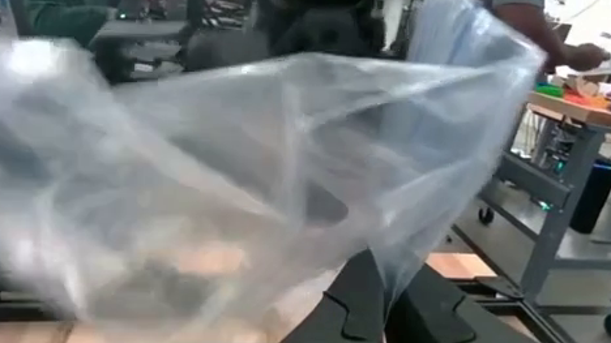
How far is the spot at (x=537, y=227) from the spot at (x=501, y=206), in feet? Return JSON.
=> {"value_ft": 0.9}
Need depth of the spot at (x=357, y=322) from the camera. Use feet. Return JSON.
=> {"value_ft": 0.2}
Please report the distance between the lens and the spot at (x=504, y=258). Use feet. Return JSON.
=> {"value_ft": 7.4}
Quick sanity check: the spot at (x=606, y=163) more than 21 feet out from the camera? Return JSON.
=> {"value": false}
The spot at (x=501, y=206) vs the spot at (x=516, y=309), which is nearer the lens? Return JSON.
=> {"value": "spot at (x=516, y=309)"}
